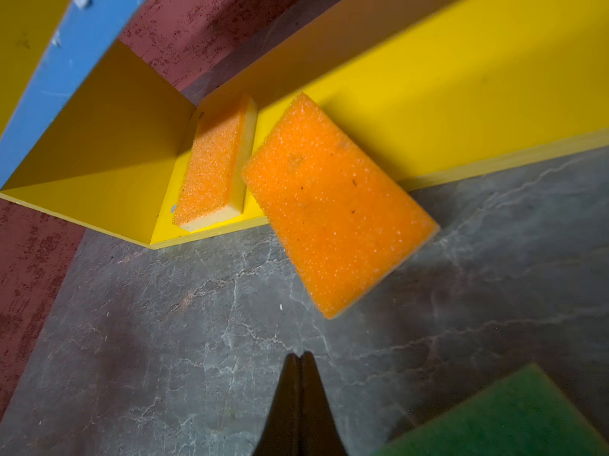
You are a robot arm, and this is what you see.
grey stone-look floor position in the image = 155,355
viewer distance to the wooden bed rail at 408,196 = not in view
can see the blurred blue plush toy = no
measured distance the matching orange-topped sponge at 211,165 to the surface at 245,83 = 12.3 centimetres
